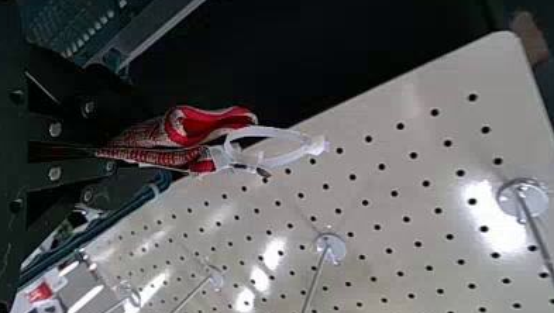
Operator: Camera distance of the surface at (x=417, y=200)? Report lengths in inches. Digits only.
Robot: 10.9
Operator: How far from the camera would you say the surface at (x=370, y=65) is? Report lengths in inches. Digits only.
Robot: 11.1
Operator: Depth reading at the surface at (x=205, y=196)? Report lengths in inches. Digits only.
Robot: 14.2
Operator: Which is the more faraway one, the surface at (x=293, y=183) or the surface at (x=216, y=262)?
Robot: surface at (x=216, y=262)
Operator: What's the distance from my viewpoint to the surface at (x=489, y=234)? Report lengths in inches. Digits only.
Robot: 10.5
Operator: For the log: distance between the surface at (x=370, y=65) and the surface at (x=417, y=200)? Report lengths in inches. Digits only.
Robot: 5.2
